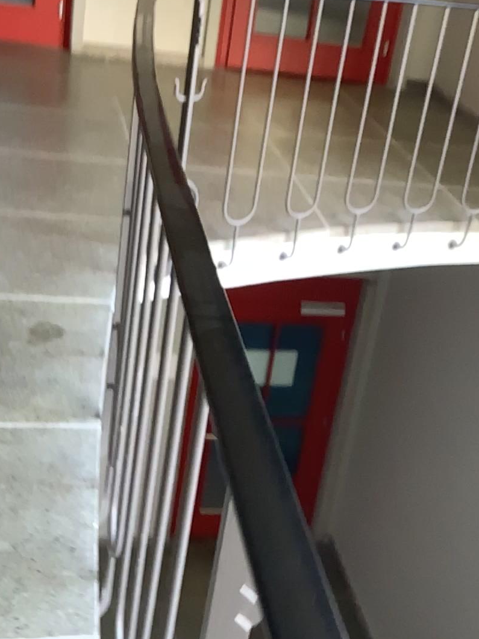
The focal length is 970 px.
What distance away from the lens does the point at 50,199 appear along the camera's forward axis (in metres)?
3.64

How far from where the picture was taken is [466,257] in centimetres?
420

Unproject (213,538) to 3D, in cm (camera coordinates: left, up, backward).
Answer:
(2, -18, -83)

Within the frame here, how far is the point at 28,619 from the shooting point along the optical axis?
71.4 inches

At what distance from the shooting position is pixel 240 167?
170 inches

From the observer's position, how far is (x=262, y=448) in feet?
2.59

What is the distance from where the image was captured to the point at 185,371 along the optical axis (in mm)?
1117

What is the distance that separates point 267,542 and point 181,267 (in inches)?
19.9

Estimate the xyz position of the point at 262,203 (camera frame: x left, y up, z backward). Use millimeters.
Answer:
(-98, 482, -4021)

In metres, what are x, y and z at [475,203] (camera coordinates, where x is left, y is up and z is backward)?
(-1.02, 0.50, -4.16)

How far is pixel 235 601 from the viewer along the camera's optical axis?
2.77ft

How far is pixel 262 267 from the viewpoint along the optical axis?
379cm

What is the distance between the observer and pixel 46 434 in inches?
91.4

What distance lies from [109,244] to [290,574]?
9.22 feet
